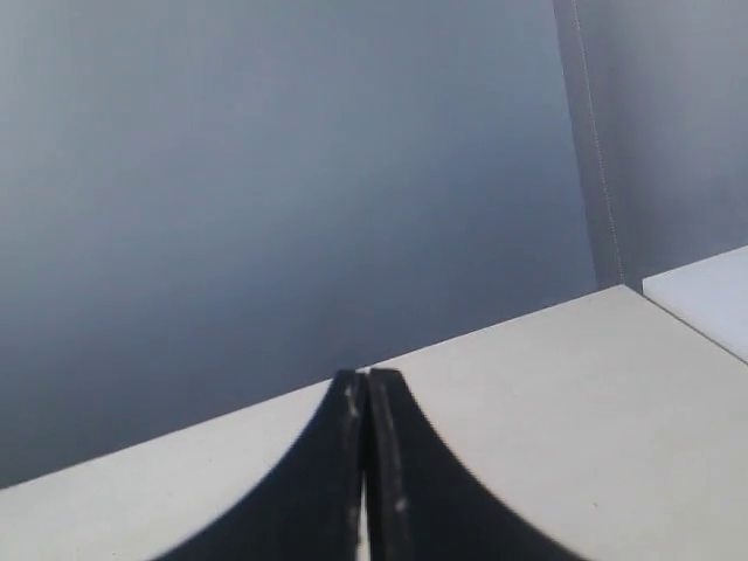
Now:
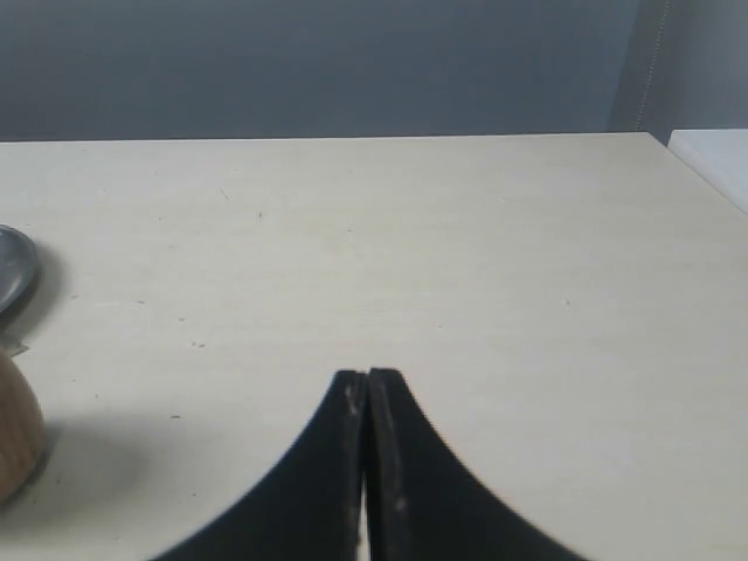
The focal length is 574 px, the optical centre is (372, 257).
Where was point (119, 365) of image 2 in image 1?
out of view
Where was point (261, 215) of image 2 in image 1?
hidden
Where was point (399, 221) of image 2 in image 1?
hidden
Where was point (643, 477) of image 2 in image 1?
out of view
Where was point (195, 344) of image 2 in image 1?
out of view
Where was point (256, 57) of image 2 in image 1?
[270, 307]
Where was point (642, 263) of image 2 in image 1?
[649, 437]
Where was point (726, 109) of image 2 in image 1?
[690, 227]
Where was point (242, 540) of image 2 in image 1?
on the gripper
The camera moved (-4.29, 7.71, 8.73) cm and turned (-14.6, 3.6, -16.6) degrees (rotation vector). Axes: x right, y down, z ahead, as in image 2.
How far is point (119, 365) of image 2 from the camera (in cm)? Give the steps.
Match in image 1: out of view, so can't triangulate
Depth by eye ≈ 36.9 cm
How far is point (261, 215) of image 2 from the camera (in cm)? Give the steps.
Match in image 1: hidden, so can't triangulate
Depth by eye ≈ 52.5 cm
